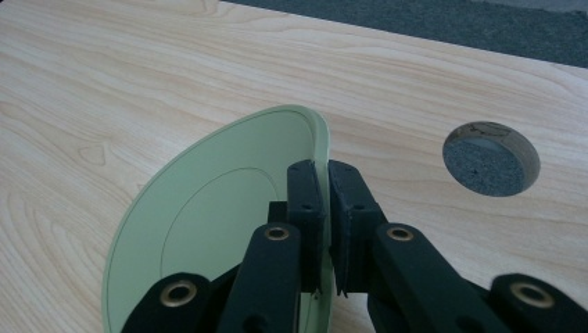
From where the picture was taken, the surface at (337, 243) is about 3.3 in away.
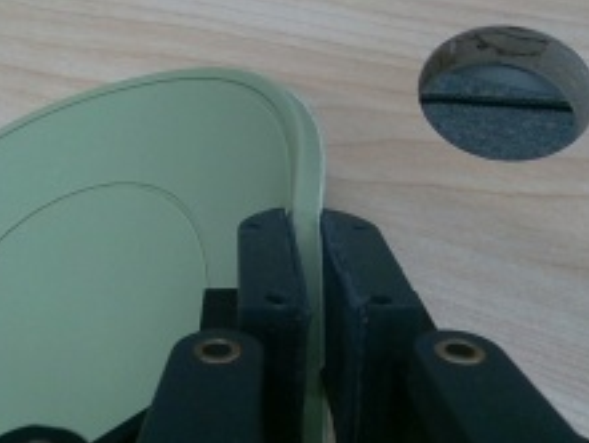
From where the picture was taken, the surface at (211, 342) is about 2.9 in away.
